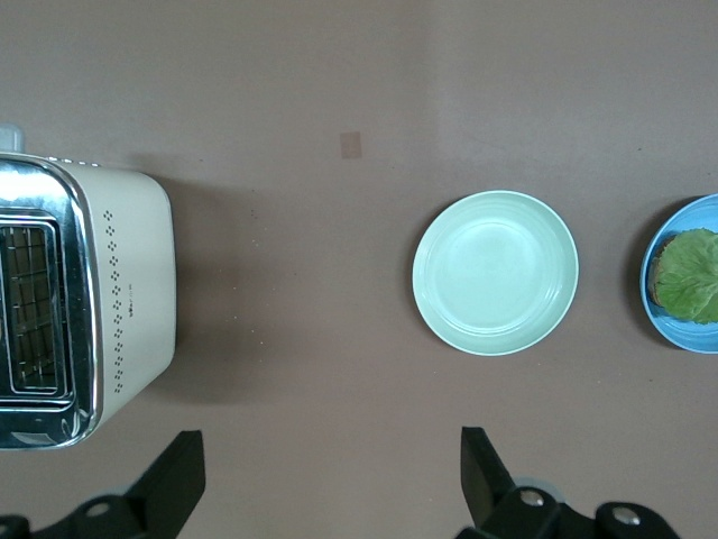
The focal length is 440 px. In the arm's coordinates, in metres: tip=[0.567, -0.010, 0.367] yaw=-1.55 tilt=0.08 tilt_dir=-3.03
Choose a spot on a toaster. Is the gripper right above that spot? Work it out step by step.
Toaster: pixel (88, 313)
Spot straight below the gripper: (351, 273)
Gap right in the picture: about -0.213 m
Gap up in the picture: about 0.001 m
Picture right, in the arm's axes = (cos(yaw), sin(yaw)) = (cos(-1.55), sin(-1.55)) = (0.021, -1.000)
Picture up, in the arm's axes = (-sin(yaw), cos(yaw)) = (1.000, 0.021)
Move = gap right * picture right + gap up * picture up = -0.213 * (0.021, -1.000) + 0.001 * (1.000, 0.021) = (-0.003, 0.213) m
Target = tip + move = (0.567, -0.010) + (-0.003, 0.213) = (0.564, 0.203) m
Distance to move = sqrt((-0.003)^2 + 0.213^2) = 0.213 m
Lined up (within 0.02 m)? 0.213 >= 0.02, so no
